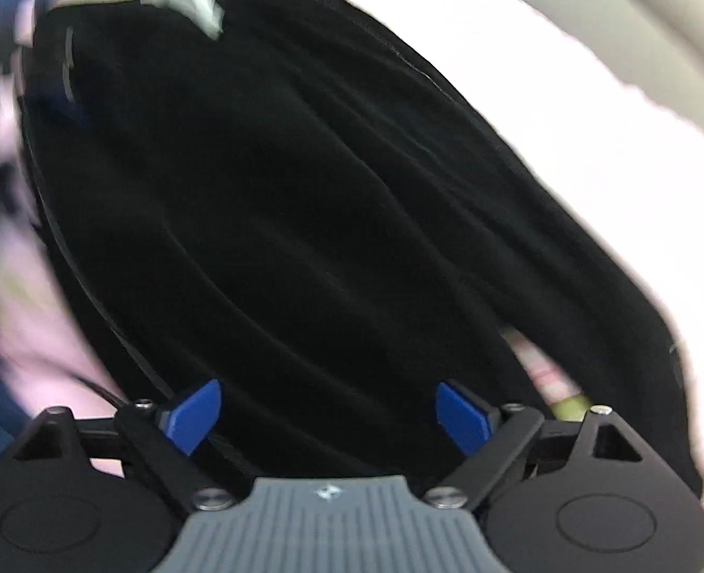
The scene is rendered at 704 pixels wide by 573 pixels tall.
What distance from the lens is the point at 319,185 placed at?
211mm

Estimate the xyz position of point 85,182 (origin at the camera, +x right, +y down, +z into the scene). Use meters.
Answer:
(-0.157, -0.062, 0.187)

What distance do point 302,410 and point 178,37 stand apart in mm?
275

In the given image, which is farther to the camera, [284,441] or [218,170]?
[218,170]

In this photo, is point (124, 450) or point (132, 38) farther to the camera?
point (132, 38)

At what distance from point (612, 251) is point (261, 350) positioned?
35.5 cm

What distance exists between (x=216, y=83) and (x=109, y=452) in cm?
22.6

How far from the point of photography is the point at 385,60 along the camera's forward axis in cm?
33.9

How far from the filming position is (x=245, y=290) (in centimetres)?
18.4

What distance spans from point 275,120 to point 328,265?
0.313 feet

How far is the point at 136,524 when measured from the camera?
0.044 meters

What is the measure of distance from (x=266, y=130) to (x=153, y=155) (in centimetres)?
7.1

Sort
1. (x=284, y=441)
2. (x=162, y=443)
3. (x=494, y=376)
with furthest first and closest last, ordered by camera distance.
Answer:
(x=494, y=376)
(x=284, y=441)
(x=162, y=443)

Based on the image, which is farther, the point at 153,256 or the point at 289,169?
the point at 289,169

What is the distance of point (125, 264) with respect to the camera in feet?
0.573

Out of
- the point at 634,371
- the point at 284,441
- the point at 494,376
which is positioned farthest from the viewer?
the point at 634,371

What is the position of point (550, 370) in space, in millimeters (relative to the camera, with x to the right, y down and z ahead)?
(127, 53, 224)

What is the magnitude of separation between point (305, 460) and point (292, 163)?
6.15 inches

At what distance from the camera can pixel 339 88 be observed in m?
0.291

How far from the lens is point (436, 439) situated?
0.181 m

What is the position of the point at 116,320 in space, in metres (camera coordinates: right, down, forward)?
(-0.116, 0.017, 0.168)

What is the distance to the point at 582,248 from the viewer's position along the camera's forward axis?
12.27 inches

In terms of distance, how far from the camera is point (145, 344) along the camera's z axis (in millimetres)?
167
